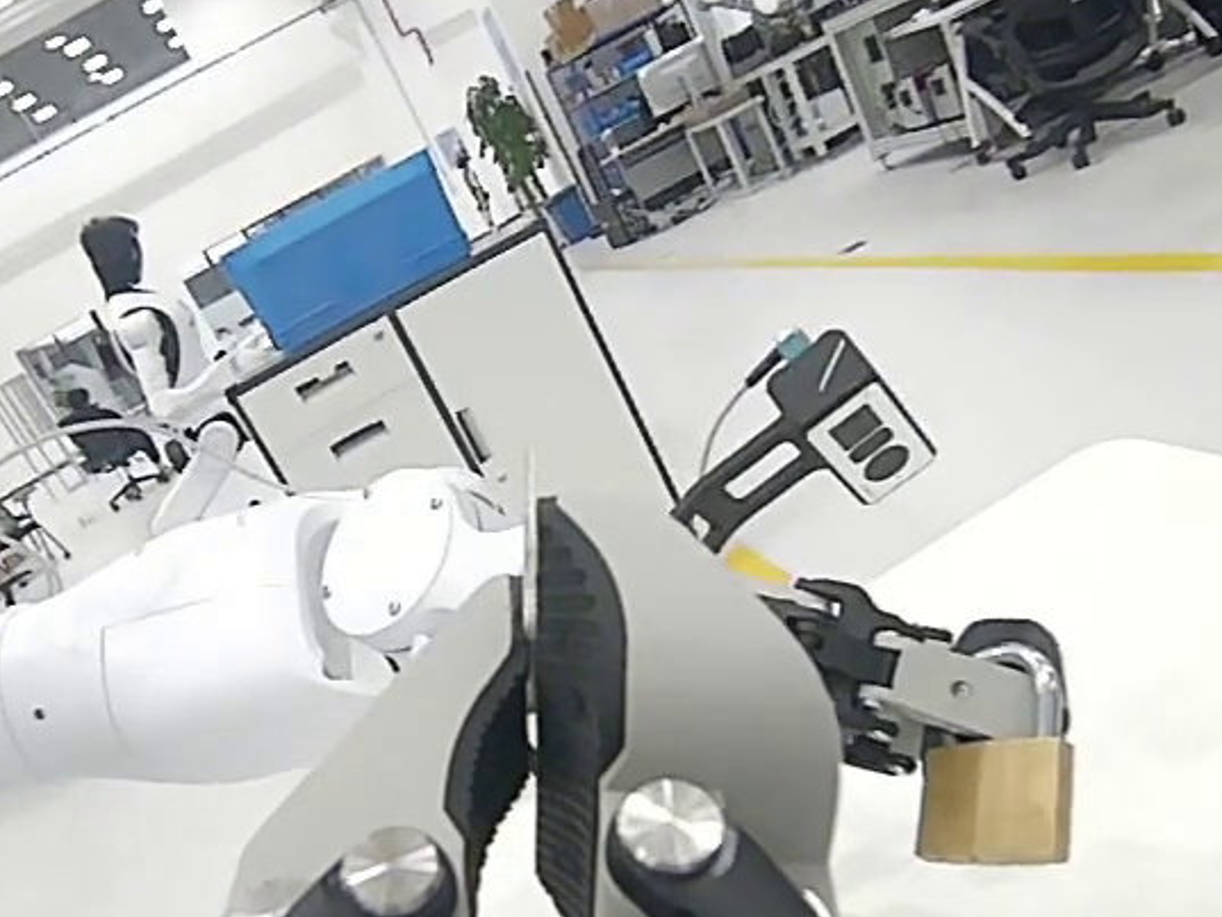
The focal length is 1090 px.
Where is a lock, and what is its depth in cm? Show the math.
Location: (997, 795)
Edges: (995, 740), (995, 865)
Apparent size = 865 - 740 = 125 px
Real size ~ 3.6 cm
Depth = focal length * real size / apparent size = 1090 * 3.6 / 125 = 31.4 cm
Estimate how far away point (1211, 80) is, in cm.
435.5
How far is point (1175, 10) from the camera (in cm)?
495.7
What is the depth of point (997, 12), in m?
4.474
